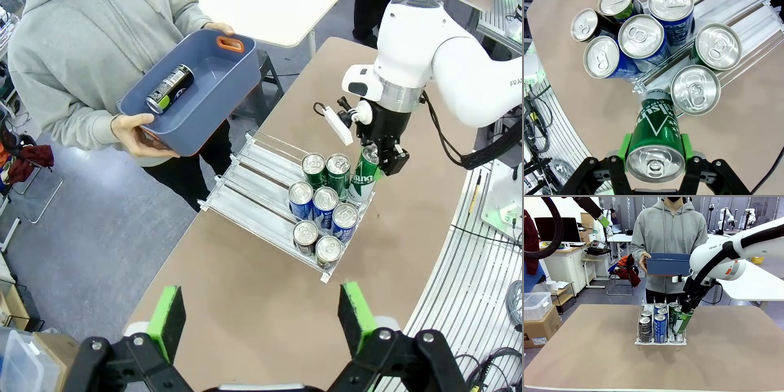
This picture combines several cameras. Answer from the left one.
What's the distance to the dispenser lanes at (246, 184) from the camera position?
That's 77.1cm.

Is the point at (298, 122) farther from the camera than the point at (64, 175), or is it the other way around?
Farther: the point at (64, 175)

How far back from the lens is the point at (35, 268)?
The depth is 183.0cm.

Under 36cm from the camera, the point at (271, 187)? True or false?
false

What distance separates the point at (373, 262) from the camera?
Somewhere near 64.5cm.

